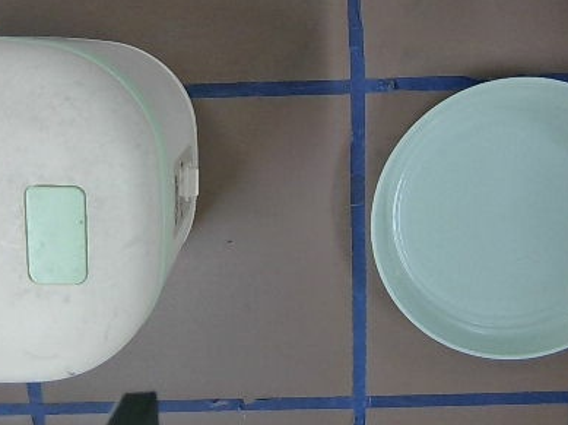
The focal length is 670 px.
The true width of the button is 1 in.
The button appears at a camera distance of 12 in.
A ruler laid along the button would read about 2 in.
